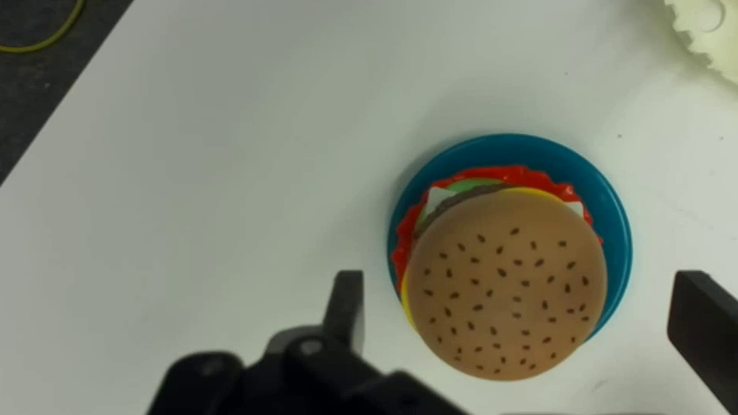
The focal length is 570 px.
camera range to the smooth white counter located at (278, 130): 254 mm.
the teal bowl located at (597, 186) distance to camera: 219 mm.
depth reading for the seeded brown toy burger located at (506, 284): 179 mm.
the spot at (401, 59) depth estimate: 239 mm.
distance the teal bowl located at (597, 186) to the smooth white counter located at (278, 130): 137 mm.
